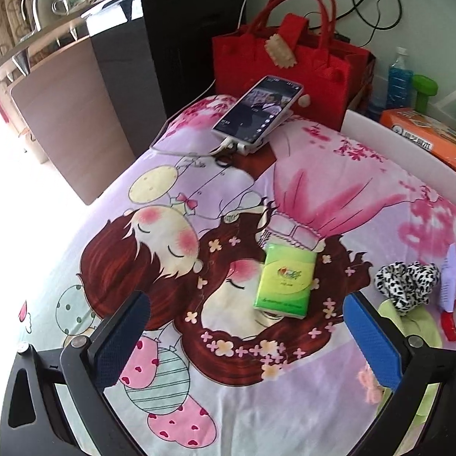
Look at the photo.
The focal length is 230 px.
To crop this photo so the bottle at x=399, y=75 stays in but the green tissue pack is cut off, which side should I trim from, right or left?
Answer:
left
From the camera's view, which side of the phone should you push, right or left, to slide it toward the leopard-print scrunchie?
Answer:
left
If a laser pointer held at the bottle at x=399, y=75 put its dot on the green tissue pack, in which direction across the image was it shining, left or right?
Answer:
left
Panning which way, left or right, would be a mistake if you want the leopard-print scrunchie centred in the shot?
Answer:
left
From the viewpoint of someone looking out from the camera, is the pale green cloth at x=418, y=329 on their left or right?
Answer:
right
